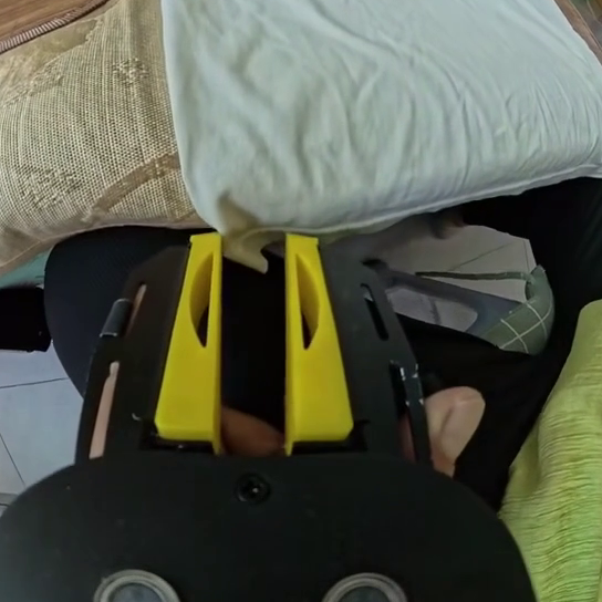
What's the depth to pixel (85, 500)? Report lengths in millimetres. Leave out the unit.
43
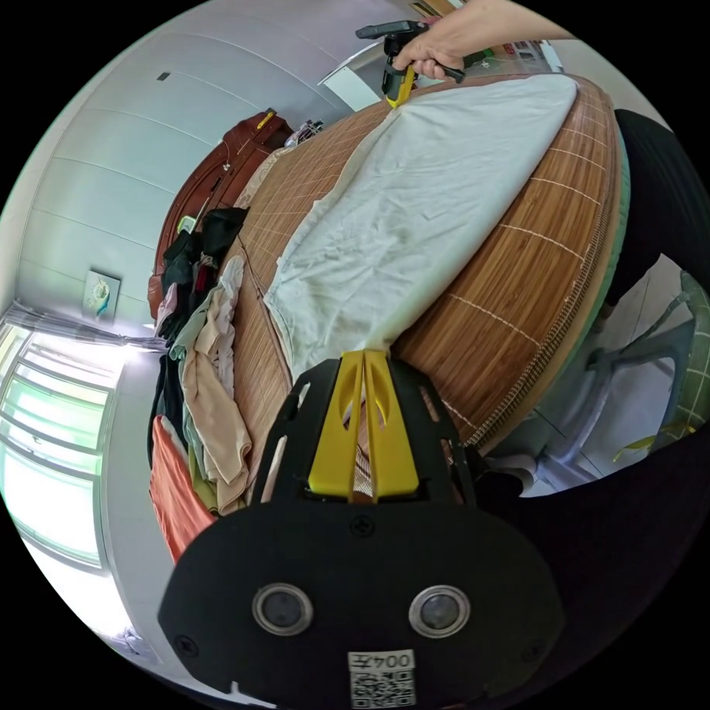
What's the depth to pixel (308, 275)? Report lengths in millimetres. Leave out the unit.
314
